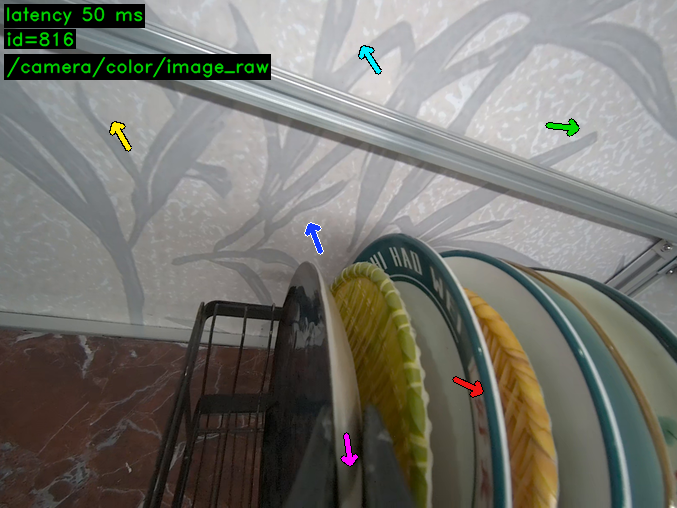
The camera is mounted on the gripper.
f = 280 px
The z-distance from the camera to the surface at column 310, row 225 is 39.9 centimeters.
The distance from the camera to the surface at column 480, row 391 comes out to 9.2 centimeters.
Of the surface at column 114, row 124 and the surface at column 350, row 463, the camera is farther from the surface at column 114, row 124.
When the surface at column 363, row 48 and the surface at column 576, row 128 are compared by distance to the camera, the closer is the surface at column 363, row 48.
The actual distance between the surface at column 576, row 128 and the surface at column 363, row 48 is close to 27.9 centimeters.
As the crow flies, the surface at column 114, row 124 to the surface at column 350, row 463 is 36.4 centimeters.
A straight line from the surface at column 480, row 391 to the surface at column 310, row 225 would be 32.8 centimeters long.
